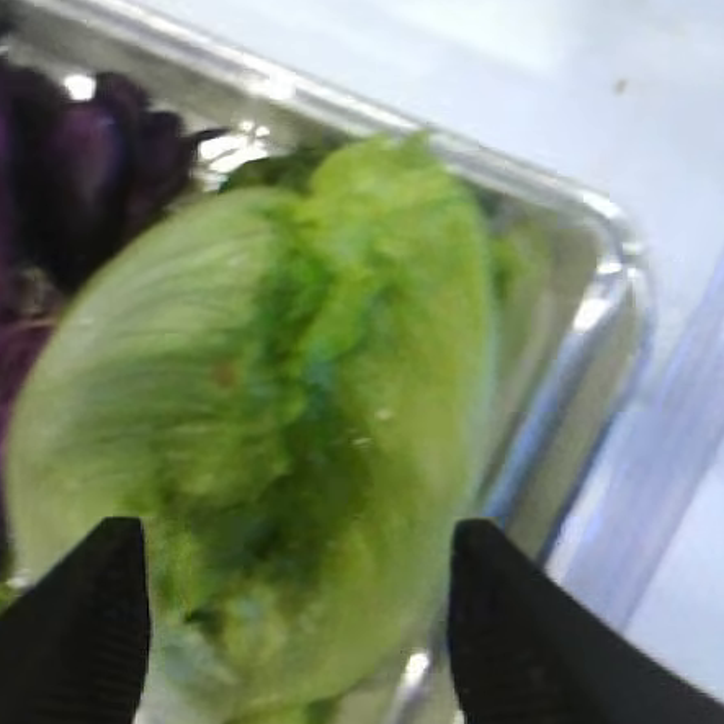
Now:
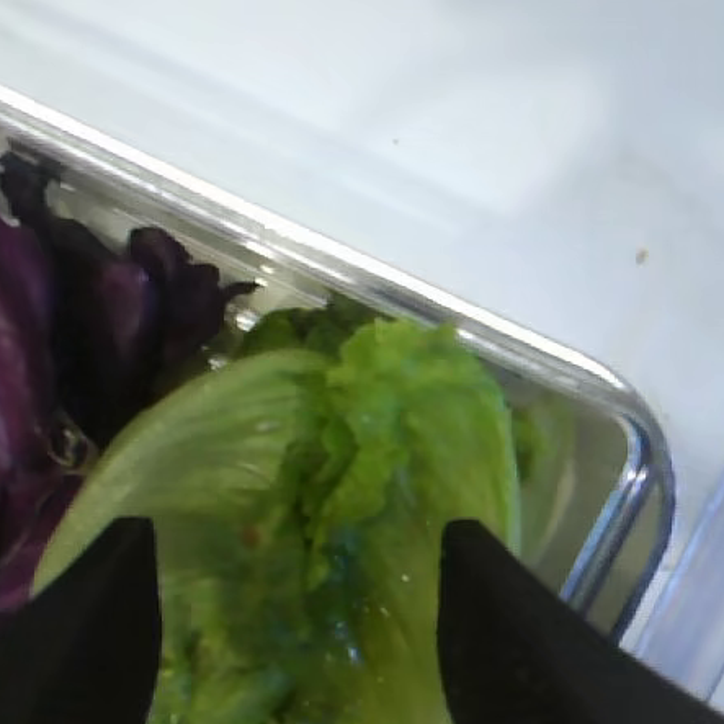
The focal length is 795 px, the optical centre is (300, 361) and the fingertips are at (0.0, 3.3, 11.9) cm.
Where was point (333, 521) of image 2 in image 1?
[308, 357]
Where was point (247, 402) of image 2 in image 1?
[218, 238]
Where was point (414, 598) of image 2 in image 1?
[391, 428]
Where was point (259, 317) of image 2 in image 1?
[226, 176]
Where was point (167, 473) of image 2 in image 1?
[137, 315]
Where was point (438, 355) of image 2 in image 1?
[412, 169]
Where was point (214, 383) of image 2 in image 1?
[184, 221]
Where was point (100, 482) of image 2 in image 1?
[69, 330]
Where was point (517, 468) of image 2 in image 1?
[494, 288]
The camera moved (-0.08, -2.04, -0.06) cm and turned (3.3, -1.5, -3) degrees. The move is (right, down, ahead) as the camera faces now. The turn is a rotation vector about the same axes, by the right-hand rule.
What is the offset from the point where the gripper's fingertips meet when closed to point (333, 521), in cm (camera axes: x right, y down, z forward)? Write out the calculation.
Match in image 1: (308, 357)
Lens distortion: small
Without the rotation = (308, 357) rotated by (-3.3, 1.5, 3) degrees = (328, 404)
Disparity in y = 404 - 521 = -117 px
Pixels from centre = 404 - 361 = 43 px
Depth = (focal length * move down - pixels from centre * move ahead) / disparity = (795 * (-2.04) - 43 * (-0.06)) / (-117) = (-1621.8 - (-2.58)) / (-117) = -1619.22 / (-117) = 13.8 cm
Right of the camera = (x - centre x) * depth / focal length = (333 - 300) * 13.8 / 795 = 0.6 cm
Down from the camera = (y - centre y) * depth / focal length = (521 - 361) * 13.8 / 795 = 2.8 cm
From the fingertips = (right, down, depth) - fingertips = (0.6, 2.8, 13.8) - (0.0, 3.3, 11.9) = (0.6, -0.5, 1.9) cm
Between the fingers? no
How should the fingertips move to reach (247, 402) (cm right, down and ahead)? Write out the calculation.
Match in image 1: (218, 238)
Lens distortion: small
Without the rotation = (218, 238) rotated by (-3.3, 1.5, 3) degrees = (245, 281)
Disparity in y = 281 - 402 = -121 px
Pixels from centre = 281 - 361 = -80 px
Depth = (focal length * move down - pixels from centre * move ahead) / disparity = (795 * (-2.04) - (-80) * (-0.06)) / (-121) = (-1621.8 - 4.8) / (-121) = -1626.6 / (-121) = 13.4 cm
Right of the camera = (x - centre x) * depth / focal length = (247 - 300) * 13.4 / 795 = -0.9 cm
Down from the camera = (y - centre y) * depth / focal length = (402 - 361) * 13.4 / 795 = 0.7 cm
From the fingertips = (right, down, depth) - fingertips = (-0.9, 0.7, 13.4) - (0.0, 3.3, 11.9) = (-0.9, -2.6, 1.5) cm
Between the fingers? no
